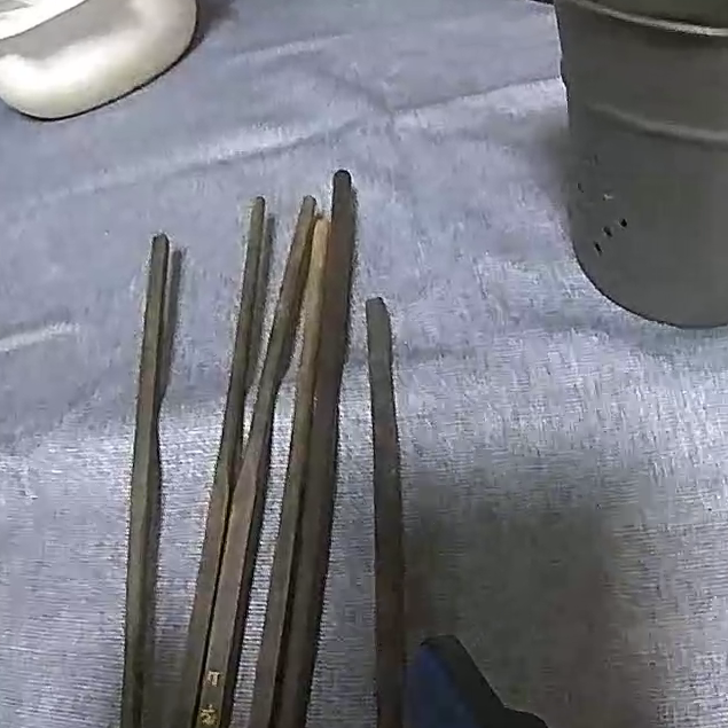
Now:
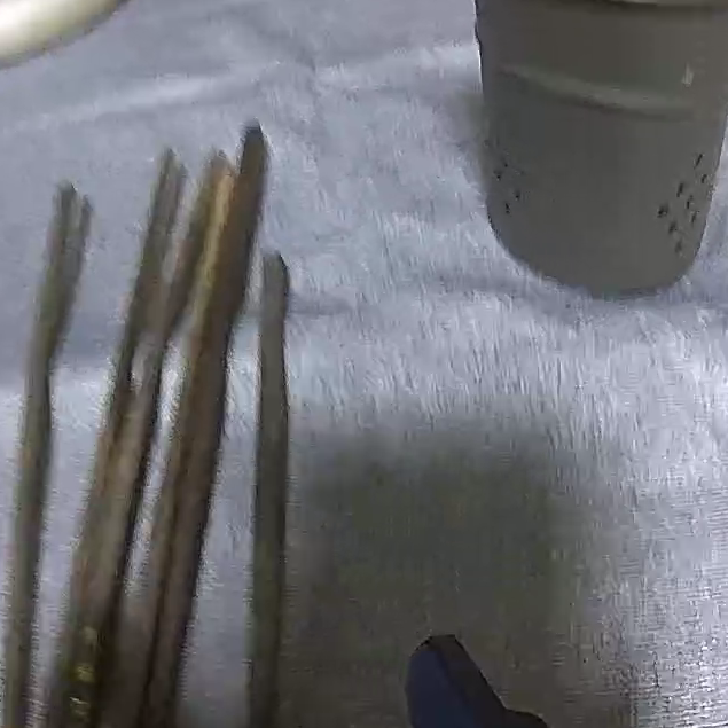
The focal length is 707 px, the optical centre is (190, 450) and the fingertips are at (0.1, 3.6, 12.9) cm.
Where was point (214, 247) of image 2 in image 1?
[315, 292]
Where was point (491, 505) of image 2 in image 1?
[599, 535]
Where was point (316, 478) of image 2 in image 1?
[430, 516]
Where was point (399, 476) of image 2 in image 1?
[510, 512]
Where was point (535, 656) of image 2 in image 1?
[648, 681]
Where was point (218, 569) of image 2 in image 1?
[339, 610]
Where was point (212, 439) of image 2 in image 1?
[327, 482]
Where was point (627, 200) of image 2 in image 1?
[712, 232]
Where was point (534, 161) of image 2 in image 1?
[624, 197]
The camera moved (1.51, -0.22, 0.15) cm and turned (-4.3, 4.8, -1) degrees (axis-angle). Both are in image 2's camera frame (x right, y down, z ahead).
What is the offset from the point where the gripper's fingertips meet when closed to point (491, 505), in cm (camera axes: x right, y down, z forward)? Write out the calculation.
Same point in image 1: (599, 535)
Lens distortion: too large to triangulate
Depth ≈ 16.0 cm
Right of the camera ≈ 7.3 cm
Down from the camera ≈ 1.3 cm
Offset = (right, down, depth) - fingertips = (7.3, 1.3, 16.0) - (0.1, 3.6, 12.9) = (7.2, -2.3, 3.1) cm
Between the fingers? no
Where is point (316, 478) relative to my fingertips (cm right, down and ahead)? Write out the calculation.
Same point in image 1: (430, 516)
Lens distortion: too large to triangulate
Depth ≈ 17.9 cm
Right of the camera = (x - centre x) × depth / focal length = (316 - 190) × 17.9 / 707 = 3.2 cm
Down from the camera = (y - centre y) × depth / focal length = (478 - 450) × 17.9 / 707 = 0.7 cm
Offset = (right, down, depth) - fingertips = (3.2, 0.7, 17.9) - (0.1, 3.6, 12.9) = (3.1, -2.9, 5.0) cm
Between the fingers? no
